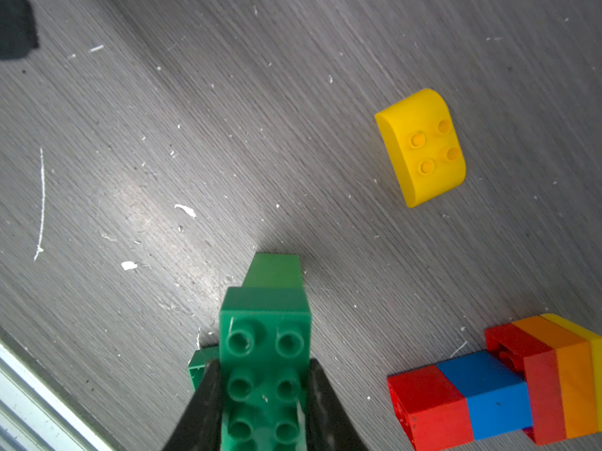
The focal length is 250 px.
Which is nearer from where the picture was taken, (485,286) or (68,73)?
(68,73)

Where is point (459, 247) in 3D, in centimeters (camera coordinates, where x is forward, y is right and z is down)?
(19.2, 10.8, 1.4)

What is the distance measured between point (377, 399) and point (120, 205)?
23.7 centimetres

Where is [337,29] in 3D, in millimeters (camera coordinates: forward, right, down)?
(162, 21, -114)

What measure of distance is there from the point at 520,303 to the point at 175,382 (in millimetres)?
264

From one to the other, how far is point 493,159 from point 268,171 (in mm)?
148

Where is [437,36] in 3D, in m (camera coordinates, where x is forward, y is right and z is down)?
(0.169, 0.083, -0.109)

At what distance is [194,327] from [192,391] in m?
0.05

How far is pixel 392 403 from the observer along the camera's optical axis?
0.678ft

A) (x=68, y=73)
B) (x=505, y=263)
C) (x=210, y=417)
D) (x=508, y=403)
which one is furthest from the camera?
(x=505, y=263)

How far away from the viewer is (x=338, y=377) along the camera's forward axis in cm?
20.0

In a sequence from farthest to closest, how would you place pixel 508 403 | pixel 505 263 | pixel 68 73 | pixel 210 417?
1. pixel 505 263
2. pixel 508 403
3. pixel 68 73
4. pixel 210 417

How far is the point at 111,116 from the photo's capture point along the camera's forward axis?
156 millimetres

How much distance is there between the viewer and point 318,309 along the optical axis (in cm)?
19.0

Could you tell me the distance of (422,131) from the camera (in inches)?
6.17

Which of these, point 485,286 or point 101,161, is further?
point 485,286

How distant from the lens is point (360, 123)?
17.2 centimetres

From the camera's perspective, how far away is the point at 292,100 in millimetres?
166

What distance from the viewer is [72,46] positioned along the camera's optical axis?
14.7 centimetres

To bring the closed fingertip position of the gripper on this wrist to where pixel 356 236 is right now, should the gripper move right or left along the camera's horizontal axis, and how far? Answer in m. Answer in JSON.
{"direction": "right", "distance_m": 0.050}

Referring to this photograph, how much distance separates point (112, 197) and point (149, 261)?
4.9 centimetres

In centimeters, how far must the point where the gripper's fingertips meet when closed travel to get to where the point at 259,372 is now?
1.2

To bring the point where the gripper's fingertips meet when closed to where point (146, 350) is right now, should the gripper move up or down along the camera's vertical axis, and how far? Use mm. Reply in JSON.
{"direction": "down", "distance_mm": 40}

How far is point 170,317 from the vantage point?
0.18m

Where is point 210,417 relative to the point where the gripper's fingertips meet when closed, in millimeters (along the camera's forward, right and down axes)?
(-26, -14, -1)

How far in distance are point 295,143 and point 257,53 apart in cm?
5.8
